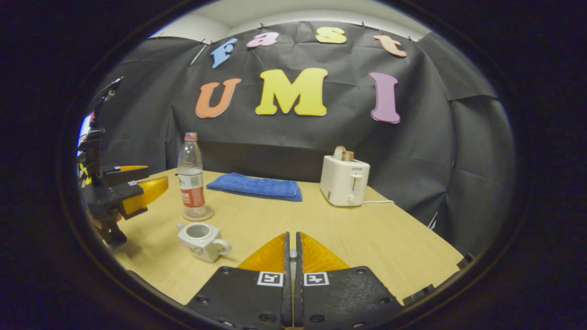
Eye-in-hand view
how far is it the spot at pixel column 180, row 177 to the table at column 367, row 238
462 mm.
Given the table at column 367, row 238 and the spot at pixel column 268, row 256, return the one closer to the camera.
The spot at pixel column 268, row 256.
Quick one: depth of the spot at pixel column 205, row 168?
789 mm.
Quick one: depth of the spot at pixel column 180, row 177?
269 mm.
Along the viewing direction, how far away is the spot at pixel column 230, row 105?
688 mm.
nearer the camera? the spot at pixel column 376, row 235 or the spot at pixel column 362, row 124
The spot at pixel column 376, row 235.
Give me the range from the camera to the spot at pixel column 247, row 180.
589 mm.
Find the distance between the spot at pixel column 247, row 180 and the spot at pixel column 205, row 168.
409 mm.
